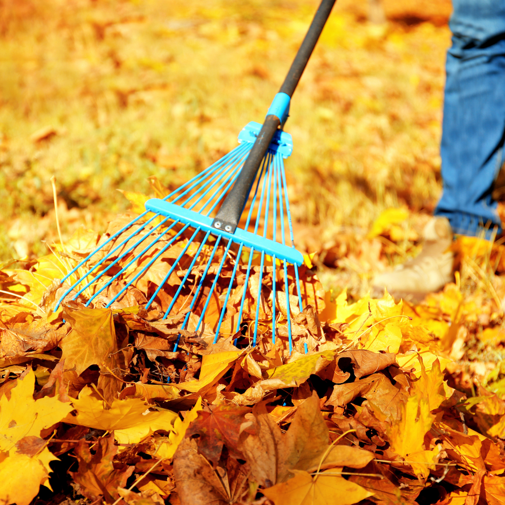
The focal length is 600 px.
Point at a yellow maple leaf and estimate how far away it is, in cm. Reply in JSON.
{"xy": [121, 417], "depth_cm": 77.4}
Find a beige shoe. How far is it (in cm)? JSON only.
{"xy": [422, 266], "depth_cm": 139.7}
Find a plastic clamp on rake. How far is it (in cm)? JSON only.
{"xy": [276, 140], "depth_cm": 117.3}
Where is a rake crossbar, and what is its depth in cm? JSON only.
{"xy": [233, 237], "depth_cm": 100.1}
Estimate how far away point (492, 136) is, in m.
1.407
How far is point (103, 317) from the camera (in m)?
0.823
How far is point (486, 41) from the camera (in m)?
1.353
